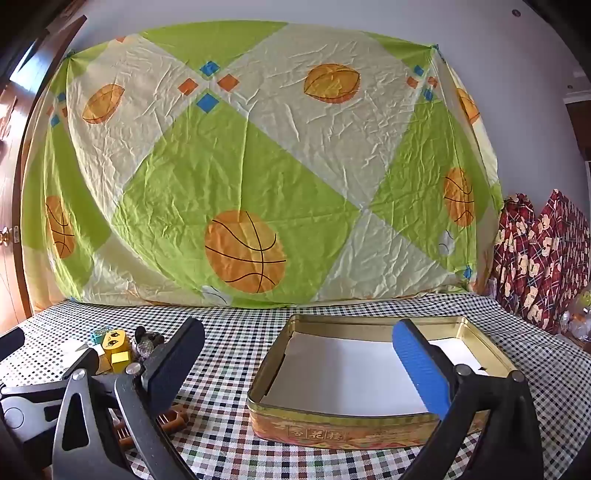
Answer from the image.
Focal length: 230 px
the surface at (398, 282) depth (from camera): 19.2 inches
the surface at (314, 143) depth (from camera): 16.3 inches
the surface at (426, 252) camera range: 19.2 inches
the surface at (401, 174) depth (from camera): 17.8 inches
